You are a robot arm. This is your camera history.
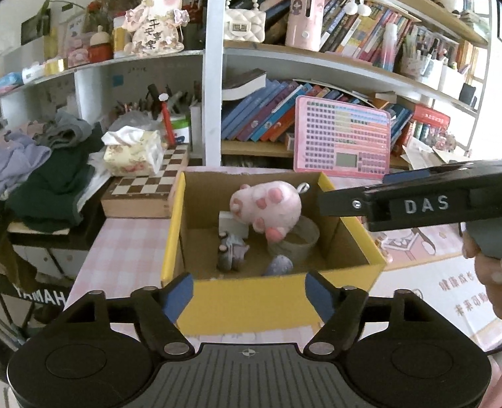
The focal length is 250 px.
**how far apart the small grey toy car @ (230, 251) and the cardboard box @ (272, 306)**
About 4.8 in.

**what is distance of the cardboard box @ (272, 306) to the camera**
9.9 in, roughly.

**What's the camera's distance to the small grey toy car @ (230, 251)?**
Looks like 13.9 in.

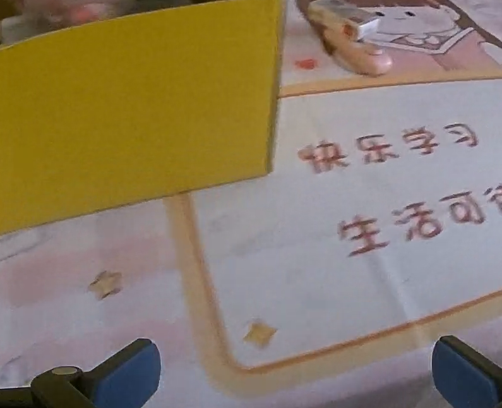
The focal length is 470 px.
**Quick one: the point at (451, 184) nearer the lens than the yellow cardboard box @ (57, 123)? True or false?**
false

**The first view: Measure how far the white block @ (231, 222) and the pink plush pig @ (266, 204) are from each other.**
My estimate is 3.2 in.

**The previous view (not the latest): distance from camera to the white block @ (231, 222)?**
About 15.9 in.

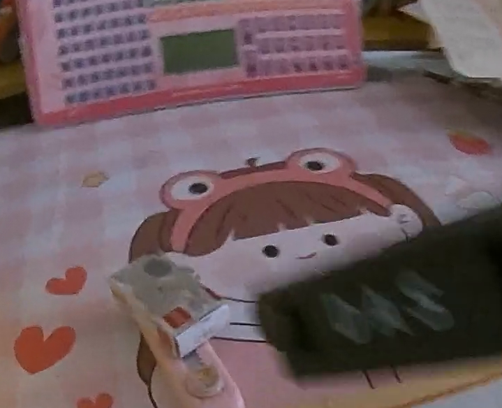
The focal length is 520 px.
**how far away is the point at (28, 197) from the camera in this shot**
The camera is 14.3 in from the point at (28, 197).

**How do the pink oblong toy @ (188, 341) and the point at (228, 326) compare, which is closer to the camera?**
The pink oblong toy @ (188, 341) is closest.

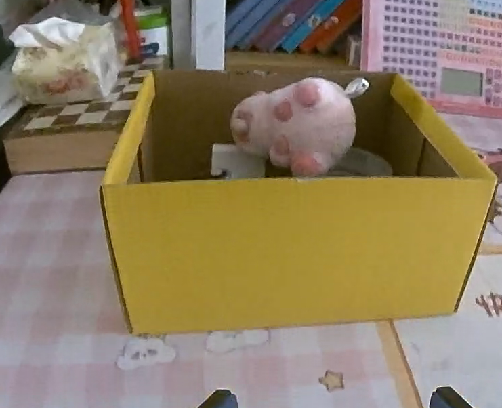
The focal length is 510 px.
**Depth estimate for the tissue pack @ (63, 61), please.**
That's 21.6 in.

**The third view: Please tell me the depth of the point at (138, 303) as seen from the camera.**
The point at (138, 303) sits about 9.0 in away.

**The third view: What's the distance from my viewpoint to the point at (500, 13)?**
Roughly 18.1 in from the viewpoint.

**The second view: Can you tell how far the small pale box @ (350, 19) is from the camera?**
Somewhere near 14.4 in.

